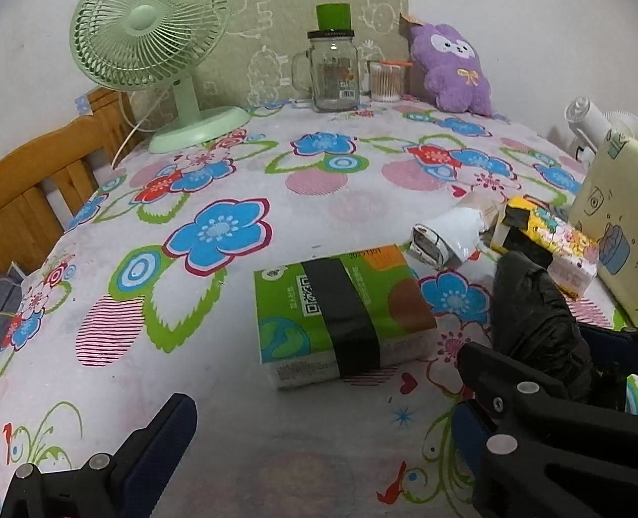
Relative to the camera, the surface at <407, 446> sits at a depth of 10 cm.
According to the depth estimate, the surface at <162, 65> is 30 cm from the camera.
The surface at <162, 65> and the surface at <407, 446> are 44 cm apart.
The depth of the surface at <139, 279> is 19 cm.
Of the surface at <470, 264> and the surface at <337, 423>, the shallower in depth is the surface at <337, 423>.
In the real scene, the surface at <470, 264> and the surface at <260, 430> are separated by 15 cm, point to point.
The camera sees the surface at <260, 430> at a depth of 11 cm.
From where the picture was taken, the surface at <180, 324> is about 16 cm away.
